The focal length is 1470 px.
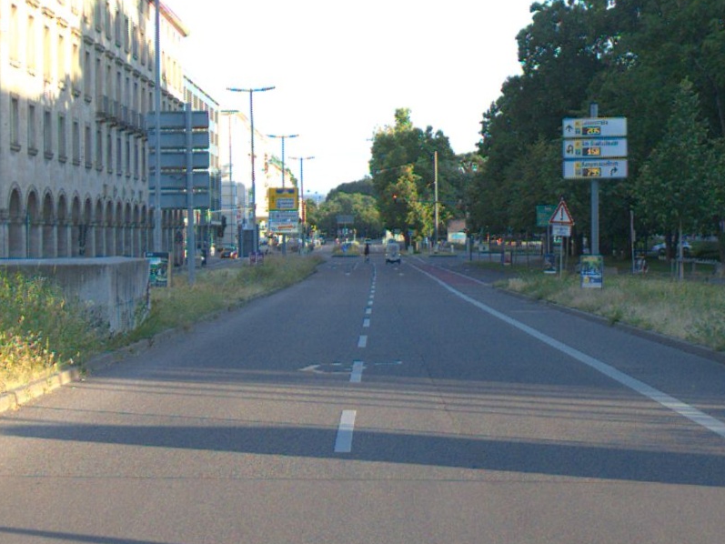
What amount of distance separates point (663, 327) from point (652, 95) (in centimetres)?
3801

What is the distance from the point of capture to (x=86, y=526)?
818 cm

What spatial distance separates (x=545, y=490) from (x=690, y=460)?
206 cm

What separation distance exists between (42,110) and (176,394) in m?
62.5

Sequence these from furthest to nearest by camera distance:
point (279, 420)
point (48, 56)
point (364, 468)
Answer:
point (48, 56)
point (279, 420)
point (364, 468)

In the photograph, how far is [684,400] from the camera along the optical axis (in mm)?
15732

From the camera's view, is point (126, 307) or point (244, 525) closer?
point (244, 525)

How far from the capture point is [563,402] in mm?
15506

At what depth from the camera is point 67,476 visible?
1001 cm

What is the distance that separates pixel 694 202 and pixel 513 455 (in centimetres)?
3694

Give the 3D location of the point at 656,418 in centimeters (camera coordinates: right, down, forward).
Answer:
(278, 132, 1395)

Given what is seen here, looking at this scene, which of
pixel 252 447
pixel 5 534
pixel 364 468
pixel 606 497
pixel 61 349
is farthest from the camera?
pixel 61 349

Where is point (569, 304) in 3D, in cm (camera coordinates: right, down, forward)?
(541, 79, 3844)

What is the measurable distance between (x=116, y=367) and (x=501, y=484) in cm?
966

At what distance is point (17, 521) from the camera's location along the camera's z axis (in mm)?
8235

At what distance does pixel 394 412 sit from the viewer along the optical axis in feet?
46.5

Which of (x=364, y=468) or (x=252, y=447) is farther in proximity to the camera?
(x=252, y=447)

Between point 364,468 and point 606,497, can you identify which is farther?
point 364,468

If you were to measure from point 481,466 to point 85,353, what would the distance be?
26.7 ft

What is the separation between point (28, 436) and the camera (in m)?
12.1

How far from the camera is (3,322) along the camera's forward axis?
1782 centimetres

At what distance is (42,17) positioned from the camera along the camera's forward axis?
76.2m

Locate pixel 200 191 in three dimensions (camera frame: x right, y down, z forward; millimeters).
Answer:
(-4799, -2276, 43470)
